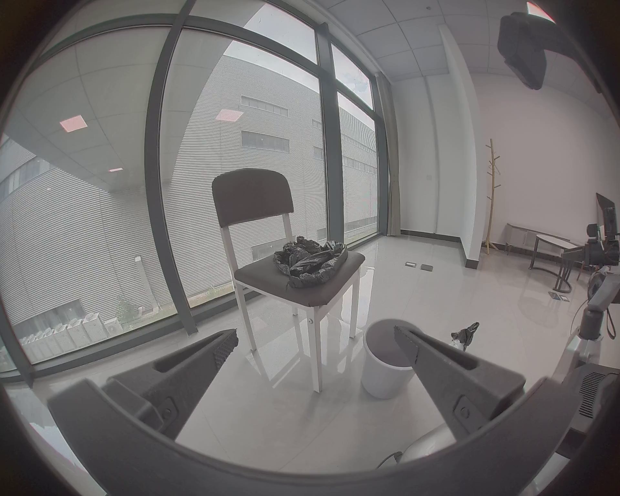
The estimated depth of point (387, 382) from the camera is 39.9 cm.
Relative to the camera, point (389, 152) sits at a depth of 235.9 cm.
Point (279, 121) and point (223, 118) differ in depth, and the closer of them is point (223, 118).
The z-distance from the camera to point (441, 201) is 227.8 cm.
